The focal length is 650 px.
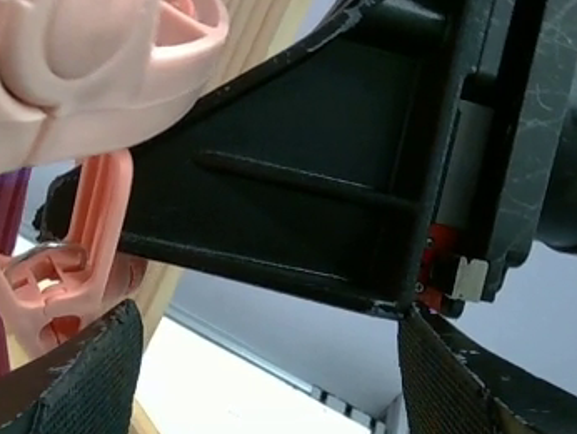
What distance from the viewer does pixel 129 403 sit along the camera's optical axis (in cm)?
13.5

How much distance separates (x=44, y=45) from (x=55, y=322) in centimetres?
7.5

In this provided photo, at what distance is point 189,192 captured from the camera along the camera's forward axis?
14.0 centimetres

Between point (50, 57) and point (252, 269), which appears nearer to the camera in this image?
point (50, 57)

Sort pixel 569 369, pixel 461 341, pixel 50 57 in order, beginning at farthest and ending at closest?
pixel 569 369 → pixel 461 341 → pixel 50 57

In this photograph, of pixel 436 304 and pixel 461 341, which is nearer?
pixel 461 341

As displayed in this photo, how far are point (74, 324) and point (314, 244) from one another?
5.4cm

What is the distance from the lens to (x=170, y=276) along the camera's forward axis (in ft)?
1.294

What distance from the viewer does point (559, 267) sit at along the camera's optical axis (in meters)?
0.608

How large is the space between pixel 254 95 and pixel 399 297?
0.053 meters

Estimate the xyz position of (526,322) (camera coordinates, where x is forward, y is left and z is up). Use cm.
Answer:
(63.7, -23.2, -10.3)

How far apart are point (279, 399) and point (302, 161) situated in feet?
1.713

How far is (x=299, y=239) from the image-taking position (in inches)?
5.62

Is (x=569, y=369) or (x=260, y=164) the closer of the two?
(x=260, y=164)

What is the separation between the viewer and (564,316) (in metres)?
0.626

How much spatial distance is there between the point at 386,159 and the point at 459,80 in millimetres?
22

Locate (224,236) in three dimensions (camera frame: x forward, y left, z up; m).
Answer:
(0.142, 0.014, -0.004)

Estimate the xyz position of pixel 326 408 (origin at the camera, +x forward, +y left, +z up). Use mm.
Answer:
(649, -37, -191)

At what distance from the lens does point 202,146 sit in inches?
5.49

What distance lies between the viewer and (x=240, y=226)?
14.2 centimetres

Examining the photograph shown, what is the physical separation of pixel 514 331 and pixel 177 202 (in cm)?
57.3

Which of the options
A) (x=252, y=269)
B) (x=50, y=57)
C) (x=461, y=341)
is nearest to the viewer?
(x=50, y=57)

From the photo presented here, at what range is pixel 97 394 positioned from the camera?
11.2cm
